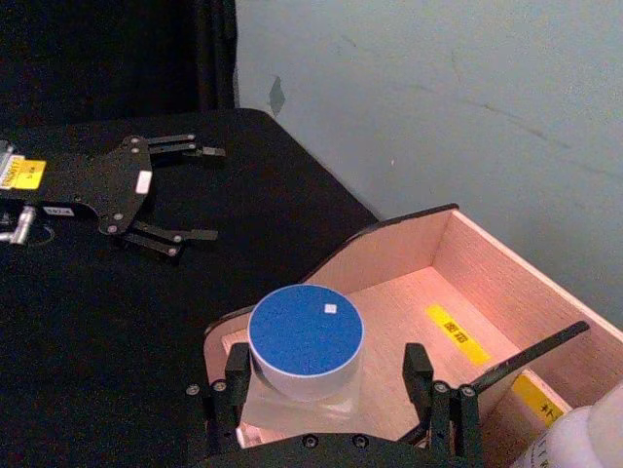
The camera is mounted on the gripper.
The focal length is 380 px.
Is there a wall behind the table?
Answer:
Yes, a pale bluish-grey wall is behind the table.
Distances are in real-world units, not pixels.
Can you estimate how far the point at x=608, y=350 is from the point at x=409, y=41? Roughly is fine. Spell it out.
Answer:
Thirteen inches.
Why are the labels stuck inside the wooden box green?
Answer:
They're yellow, not green.
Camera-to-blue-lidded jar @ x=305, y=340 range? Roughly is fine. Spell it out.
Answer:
Six inches.
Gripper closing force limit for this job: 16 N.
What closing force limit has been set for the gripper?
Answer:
The gripper's closing force limit is 16 N.
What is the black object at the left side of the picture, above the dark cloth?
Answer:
It is a robotic gripper with two jointed fingers.
